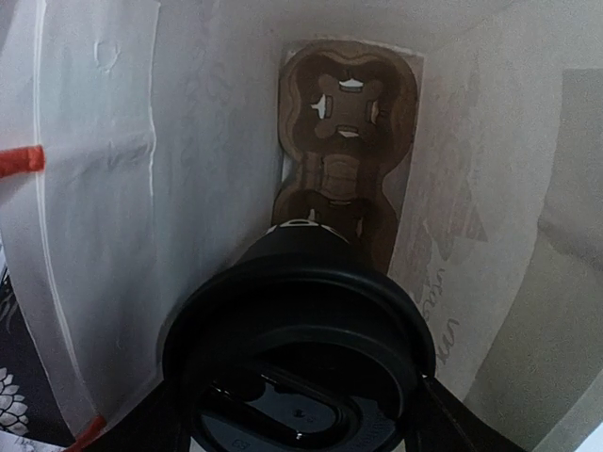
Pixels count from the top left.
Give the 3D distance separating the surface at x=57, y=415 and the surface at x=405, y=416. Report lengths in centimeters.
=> They're about 33.5 centimeters apart.
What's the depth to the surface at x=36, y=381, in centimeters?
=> Approximately 20.6 centimeters.
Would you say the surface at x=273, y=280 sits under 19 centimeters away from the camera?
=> yep
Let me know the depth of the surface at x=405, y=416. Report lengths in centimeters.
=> The depth is 8.0 centimeters.
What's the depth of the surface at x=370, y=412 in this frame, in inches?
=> Maybe 3.2 inches.
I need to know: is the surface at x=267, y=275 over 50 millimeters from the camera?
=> yep
